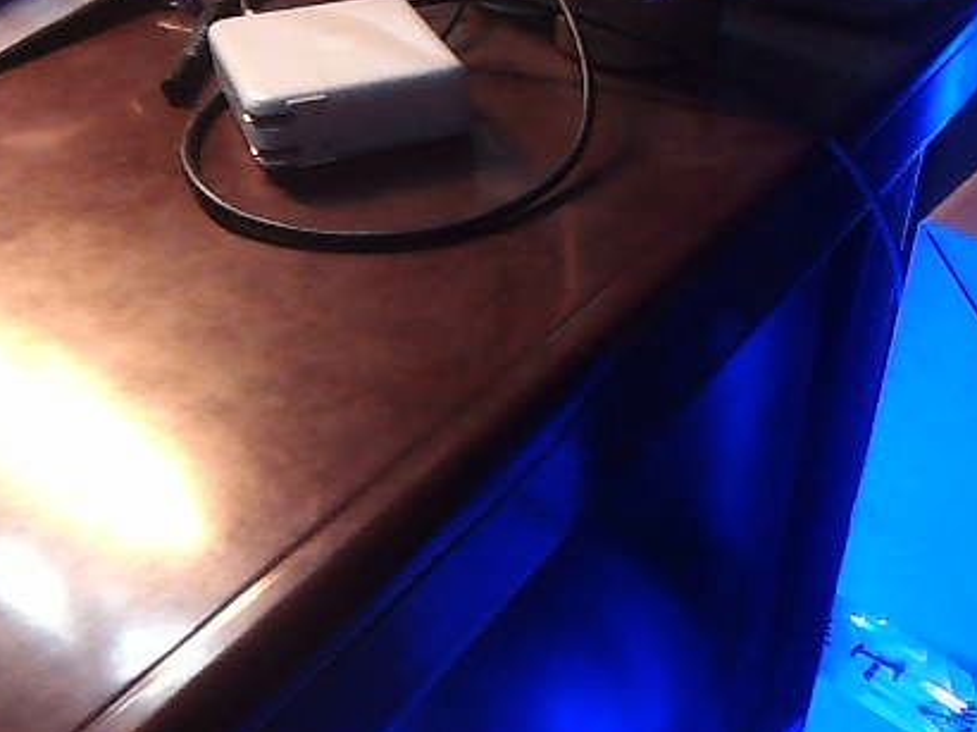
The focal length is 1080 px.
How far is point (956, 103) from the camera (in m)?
0.55
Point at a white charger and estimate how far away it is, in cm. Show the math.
Pixel: (327, 79)
Opposite edges: (230, 99), (452, 55)
Size in the image = sqrt((452 - 230)**2 + (99 - 55)**2) = 226 px
True size ~ 8.0 cm
Distance = focal length * true size / size in the image = 1080 * 8.0 / 226 = 38.2 cm
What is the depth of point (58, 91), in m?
0.44
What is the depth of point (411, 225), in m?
0.36
